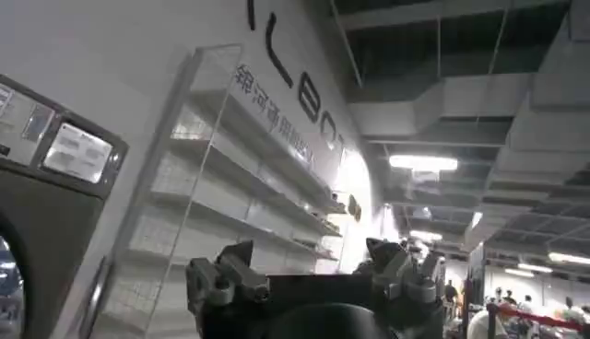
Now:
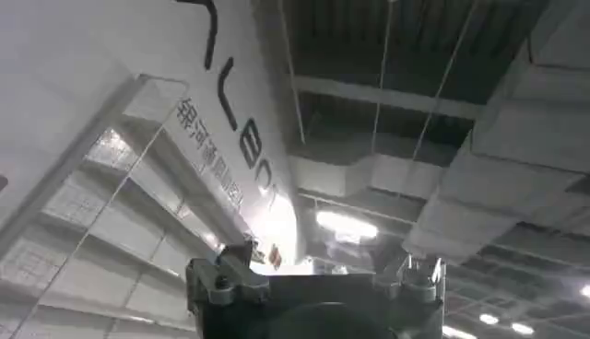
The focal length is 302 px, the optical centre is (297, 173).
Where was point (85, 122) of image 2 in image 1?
[162, 105]
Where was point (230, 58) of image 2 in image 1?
[272, 13]
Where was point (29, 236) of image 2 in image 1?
[147, 213]
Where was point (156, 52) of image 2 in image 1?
[204, 23]
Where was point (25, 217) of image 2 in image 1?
[140, 197]
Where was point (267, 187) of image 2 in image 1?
[334, 140]
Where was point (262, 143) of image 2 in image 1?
[319, 95]
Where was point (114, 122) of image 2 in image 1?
[186, 99]
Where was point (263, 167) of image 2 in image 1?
[325, 119]
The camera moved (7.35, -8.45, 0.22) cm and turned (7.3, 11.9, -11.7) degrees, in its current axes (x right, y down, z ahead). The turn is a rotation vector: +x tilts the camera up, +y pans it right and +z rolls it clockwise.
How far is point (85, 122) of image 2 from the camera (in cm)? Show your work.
In image 1: (162, 105)
Lens distortion: small
Without the rotation = (162, 105) rotated by (-7.3, -11.9, 11.7) degrees = (99, 104)
Parallax in y = 104 - 122 = -18 px
Pixels from centre = 104 - 173 = -69 px
Depth = (focal length * move down - pixels from centre * move ahead) / parallax = (302 * (-8.45) - (-69) * 0.22) / (-18) = (-2551.9 - (-15.18)) / (-18) = -2536.72 / (-18) = 140.9 cm
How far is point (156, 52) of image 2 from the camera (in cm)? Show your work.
In image 1: (204, 23)
Lens distortion: small
Without the rotation = (204, 23) rotated by (-7.3, -11.9, 11.7) degrees = (168, 37)
Parallax in y = 37 - 52 = -15 px
Pixels from centre = 37 - 173 = -136 px
Depth = (focal length * move down - pixels from centre * move ahead) / parallax = (302 * (-8.45) - (-136) * 0.22) / (-15) = (-2551.9 - (-29.92)) / (-15) = -2521.98 / (-15) = 168.1 cm
